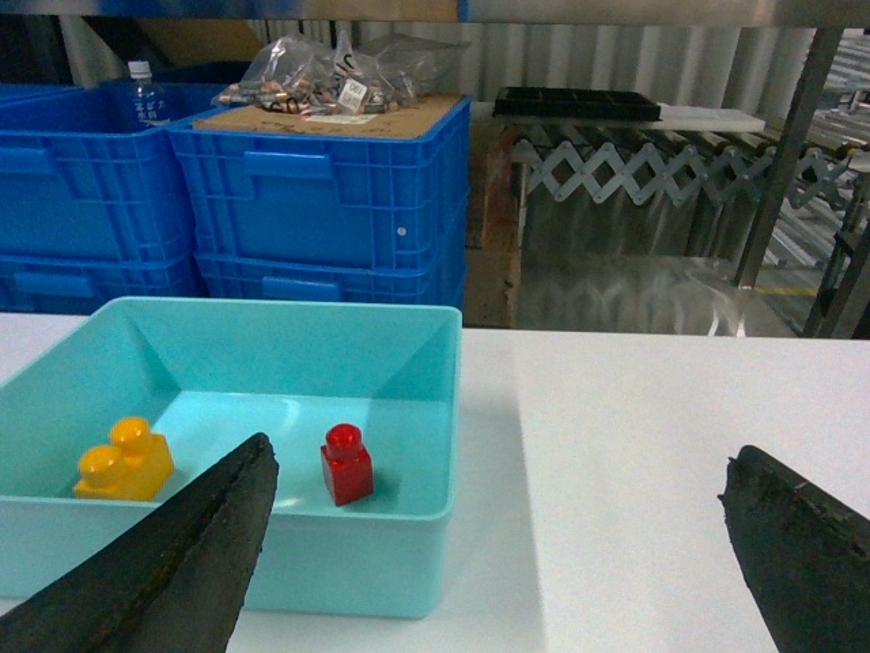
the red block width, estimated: 34 mm
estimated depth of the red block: 393 mm
